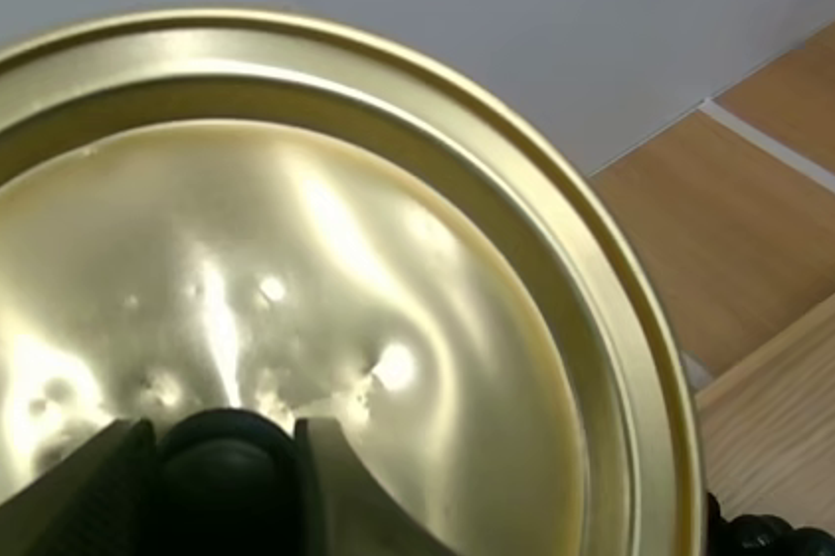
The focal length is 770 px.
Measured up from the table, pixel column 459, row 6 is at 18.4 centimetres.
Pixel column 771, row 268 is 0.0 centimetres above the table.
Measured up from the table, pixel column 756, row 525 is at 4.7 centimetres.
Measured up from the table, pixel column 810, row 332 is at 2.0 centimetres.
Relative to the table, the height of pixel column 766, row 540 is 4.7 centimetres.
